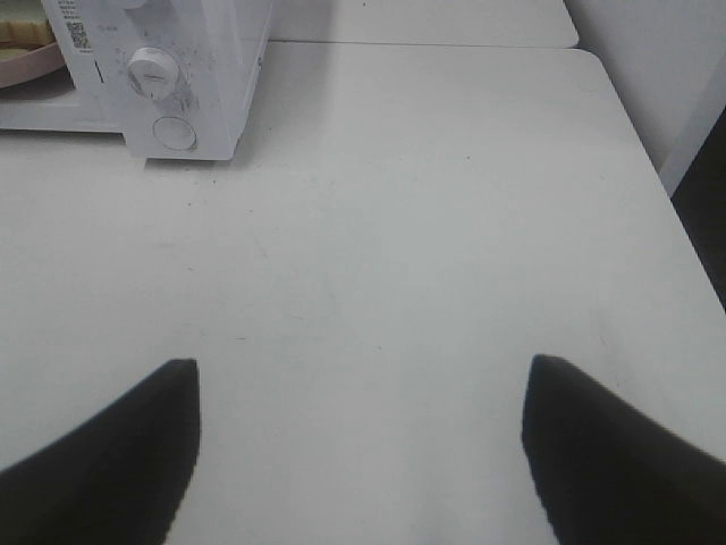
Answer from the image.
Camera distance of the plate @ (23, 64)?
48.5 cm

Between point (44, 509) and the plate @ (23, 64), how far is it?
52.4 cm

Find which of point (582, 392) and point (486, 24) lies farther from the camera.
point (486, 24)

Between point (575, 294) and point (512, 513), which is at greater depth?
point (575, 294)

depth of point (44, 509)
6.6 cm

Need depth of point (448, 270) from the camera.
45.2 cm

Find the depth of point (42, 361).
39.5 cm

